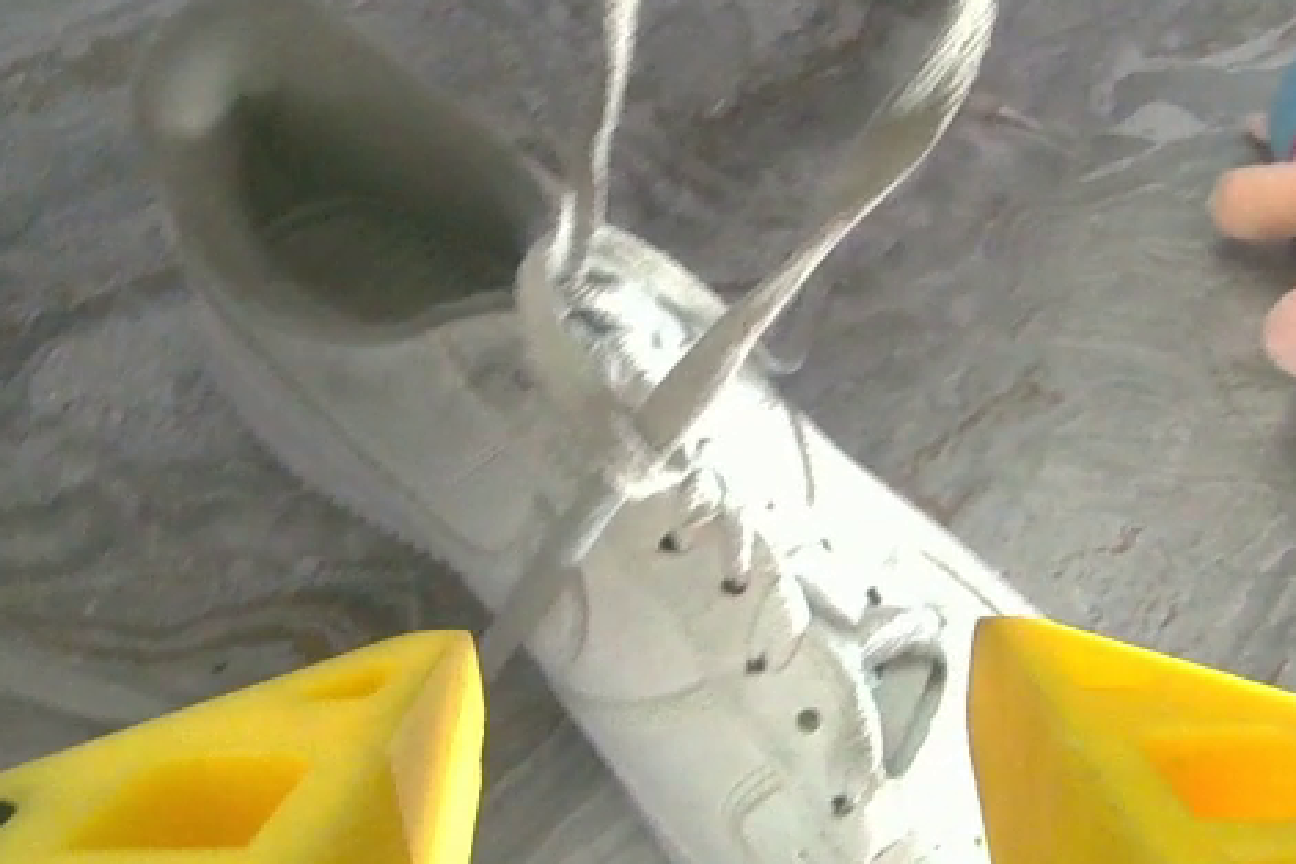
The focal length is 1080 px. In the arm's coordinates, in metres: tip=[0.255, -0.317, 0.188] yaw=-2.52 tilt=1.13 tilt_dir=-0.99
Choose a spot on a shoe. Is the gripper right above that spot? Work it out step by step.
Shoe: pixel (477, 361)
Going straight down, the gripper lands: below the image
Error right in the image ~ -0.036 m
Error up in the image ~ 0.074 m
Image right, in the arm's axes = (cos(yaw), sin(yaw)) = (cos(-2.52), sin(-2.52)) = (-0.813, -0.582)
Image up, in the arm's axes = (-sin(yaw), cos(yaw)) = (0.582, -0.813)
Move = error right * image right + error up * image up = -0.036 * (-0.813, -0.582) + 0.074 * (0.582, -0.813) = (0.072, -0.039) m
New position = tip + move = (0.255, -0.317) + (0.072, -0.039) = (0.327, -0.356) m
Distance to move = sqrt(0.072**2 + (-0.039)**2) = 0.082 m
Lined up (within 0.02 m)? 0.082 >= 0.02, so no
